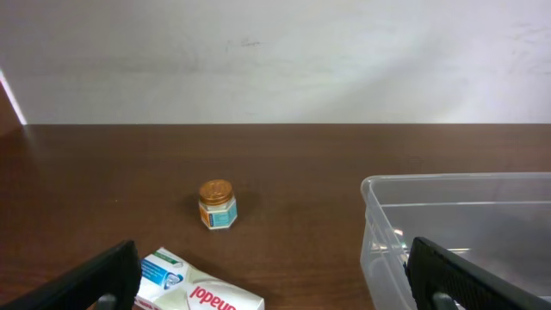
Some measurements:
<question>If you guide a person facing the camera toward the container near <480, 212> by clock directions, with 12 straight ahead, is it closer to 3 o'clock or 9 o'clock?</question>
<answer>9 o'clock</answer>
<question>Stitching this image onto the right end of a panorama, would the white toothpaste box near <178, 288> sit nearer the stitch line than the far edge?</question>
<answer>Yes</answer>
